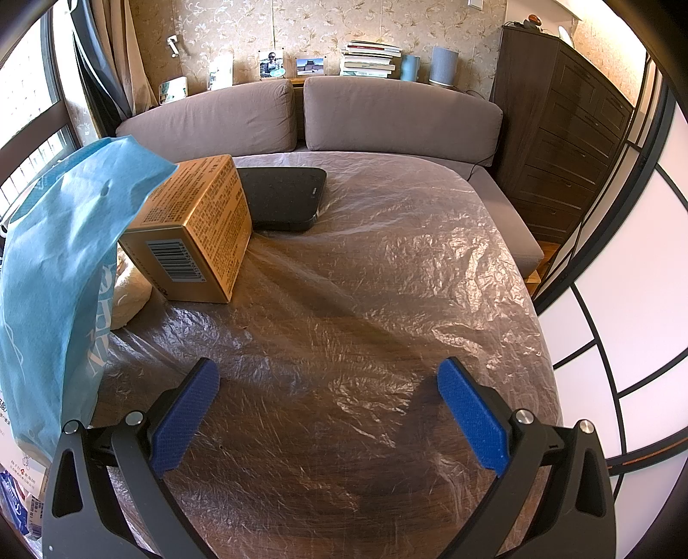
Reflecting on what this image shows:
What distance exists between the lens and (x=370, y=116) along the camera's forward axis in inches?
35.98

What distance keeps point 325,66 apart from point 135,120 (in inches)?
37.72

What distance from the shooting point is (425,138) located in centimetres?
96.4

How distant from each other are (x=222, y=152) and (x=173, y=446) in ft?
4.082

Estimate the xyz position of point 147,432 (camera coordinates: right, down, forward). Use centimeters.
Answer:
(-5.9, 4.5, 5.9)

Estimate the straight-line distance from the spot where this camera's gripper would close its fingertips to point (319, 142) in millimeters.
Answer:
1114

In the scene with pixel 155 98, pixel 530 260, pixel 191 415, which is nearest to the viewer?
pixel 191 415

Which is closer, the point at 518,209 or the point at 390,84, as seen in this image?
the point at 390,84

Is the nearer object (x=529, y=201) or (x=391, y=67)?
(x=391, y=67)

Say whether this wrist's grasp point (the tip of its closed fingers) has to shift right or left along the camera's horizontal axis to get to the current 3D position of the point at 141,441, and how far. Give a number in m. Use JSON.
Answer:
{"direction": "left", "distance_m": 0.060}

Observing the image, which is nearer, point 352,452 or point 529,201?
point 352,452

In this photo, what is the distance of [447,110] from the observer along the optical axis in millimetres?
859

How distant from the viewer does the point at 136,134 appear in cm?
85.9

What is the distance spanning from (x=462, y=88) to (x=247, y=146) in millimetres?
1138

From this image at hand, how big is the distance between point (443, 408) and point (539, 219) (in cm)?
147.2

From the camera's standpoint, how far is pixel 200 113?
86.2 centimetres

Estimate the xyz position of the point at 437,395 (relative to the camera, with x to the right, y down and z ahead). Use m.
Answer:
(0.053, 0.054, 0.120)

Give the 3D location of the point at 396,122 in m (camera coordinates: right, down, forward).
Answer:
(0.263, -0.698, 0.924)

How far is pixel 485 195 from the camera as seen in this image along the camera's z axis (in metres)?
0.893

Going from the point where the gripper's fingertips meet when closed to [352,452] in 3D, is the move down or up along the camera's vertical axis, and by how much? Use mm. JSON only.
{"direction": "down", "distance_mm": 38}

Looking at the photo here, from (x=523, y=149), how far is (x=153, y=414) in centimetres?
140.4

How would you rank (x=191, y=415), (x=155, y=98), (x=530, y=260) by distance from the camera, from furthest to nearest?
(x=155, y=98) → (x=530, y=260) → (x=191, y=415)

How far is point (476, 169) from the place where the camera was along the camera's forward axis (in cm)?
101.3

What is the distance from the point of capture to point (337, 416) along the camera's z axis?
11.6 cm

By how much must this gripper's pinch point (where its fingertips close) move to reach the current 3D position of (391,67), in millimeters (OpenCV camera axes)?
(259, -1036, 727)

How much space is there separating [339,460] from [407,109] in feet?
3.837

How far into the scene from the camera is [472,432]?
78mm
